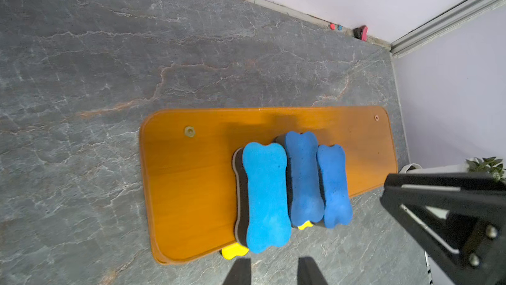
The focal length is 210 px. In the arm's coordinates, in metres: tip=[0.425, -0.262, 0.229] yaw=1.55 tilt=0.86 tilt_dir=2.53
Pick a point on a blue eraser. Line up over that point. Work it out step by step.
Blue eraser: at (331, 155)
Going straight down, the gripper lands at: (220, 243)
Gap right in the image ~ 0.092 m
Gap up in the image ~ 0.064 m
Image right, in the arm's axes = (cos(yaw), sin(yaw)) = (cos(1.55), sin(1.55)) = (0.021, 1.000)
Image up, in the arm's axes = (-sin(yaw), cos(yaw)) = (-1.000, 0.021)
Move = gap right * image right + gap up * image up = 0.092 * (0.021, 1.000) + 0.064 * (-1.000, 0.021) = (-0.062, 0.093) m
New position = tip + move = (0.425, -0.262) + (-0.062, 0.093) = (0.363, -0.169) m
Length of the move = sqrt((-0.062)**2 + 0.093**2) = 0.112 m
Lined up already (within 0.02 m)? 0.112 >= 0.02, so no
